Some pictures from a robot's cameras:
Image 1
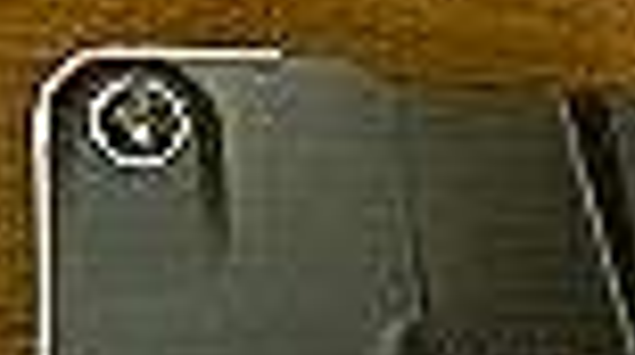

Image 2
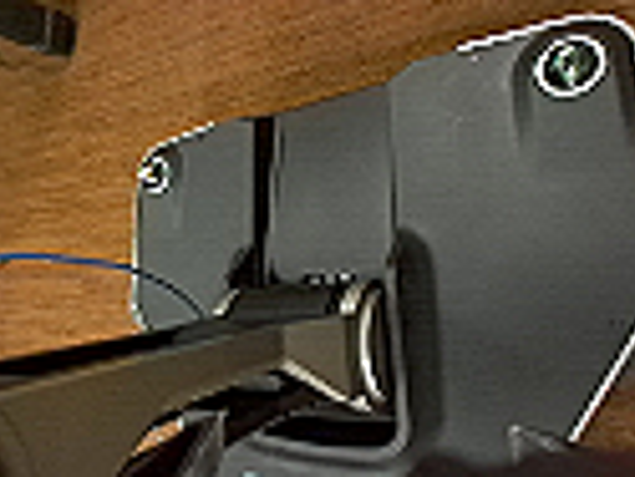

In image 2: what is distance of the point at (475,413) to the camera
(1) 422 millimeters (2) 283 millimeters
1
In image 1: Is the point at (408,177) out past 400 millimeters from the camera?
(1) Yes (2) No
1
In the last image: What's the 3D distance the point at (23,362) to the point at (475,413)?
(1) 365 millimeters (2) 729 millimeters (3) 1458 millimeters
1
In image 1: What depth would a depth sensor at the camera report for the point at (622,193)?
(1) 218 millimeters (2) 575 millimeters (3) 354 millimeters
2
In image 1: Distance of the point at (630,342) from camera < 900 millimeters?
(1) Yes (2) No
1
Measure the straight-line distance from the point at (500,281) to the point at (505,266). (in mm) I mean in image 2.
15 millimeters
